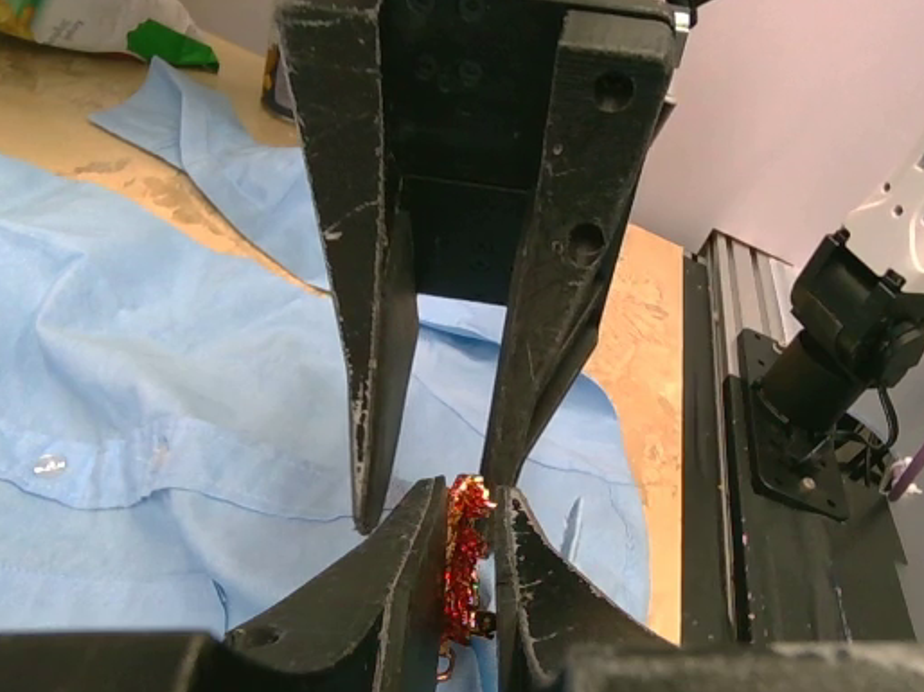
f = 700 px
If I'm looking through this camera, how far away is the red sparkly brooch near (464, 621)? Give it in millimeters. Tell me briefly.
Answer:
129mm, roughly.
